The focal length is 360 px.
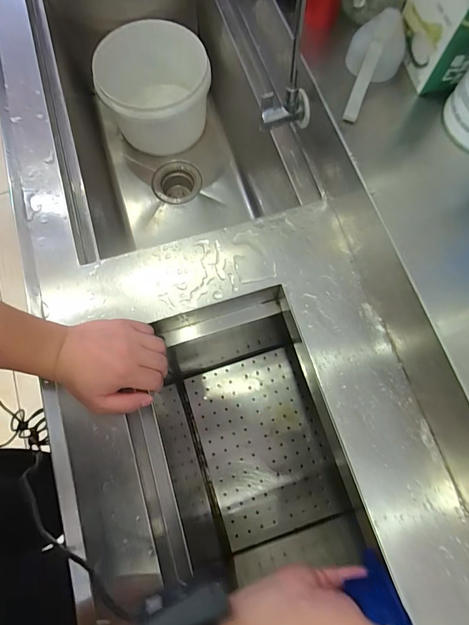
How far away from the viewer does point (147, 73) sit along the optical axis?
858 millimetres

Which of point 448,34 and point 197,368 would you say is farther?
point 197,368

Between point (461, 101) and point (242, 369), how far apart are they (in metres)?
0.59

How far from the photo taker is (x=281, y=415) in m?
0.78

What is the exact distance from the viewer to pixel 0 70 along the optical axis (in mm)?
562

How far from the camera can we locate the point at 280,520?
72.0 cm

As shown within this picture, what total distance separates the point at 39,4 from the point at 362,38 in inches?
25.58

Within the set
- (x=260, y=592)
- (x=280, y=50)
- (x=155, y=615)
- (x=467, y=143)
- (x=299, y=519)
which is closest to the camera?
(x=155, y=615)

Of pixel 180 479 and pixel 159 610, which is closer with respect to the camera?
pixel 159 610

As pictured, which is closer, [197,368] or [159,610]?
[159,610]

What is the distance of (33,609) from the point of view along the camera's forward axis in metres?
0.49

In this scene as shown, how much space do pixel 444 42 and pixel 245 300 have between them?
1.155 feet

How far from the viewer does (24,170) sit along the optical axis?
50.6 centimetres

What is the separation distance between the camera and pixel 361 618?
33.0cm

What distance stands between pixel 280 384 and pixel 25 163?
62.1 cm

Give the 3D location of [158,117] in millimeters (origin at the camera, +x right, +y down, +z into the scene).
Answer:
(-156, -402, 733)

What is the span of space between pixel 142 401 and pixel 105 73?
2.784ft

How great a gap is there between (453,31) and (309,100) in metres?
0.16

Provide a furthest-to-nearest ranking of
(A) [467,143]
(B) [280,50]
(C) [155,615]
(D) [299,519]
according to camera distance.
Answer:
(D) [299,519], (B) [280,50], (A) [467,143], (C) [155,615]

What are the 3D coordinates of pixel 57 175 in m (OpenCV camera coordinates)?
(-0.250, -0.193, 0.503)

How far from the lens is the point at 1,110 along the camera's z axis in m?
0.54

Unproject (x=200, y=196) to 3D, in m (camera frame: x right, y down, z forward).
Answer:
(-0.079, -0.269, 0.830)

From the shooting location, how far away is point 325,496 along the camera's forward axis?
0.73m
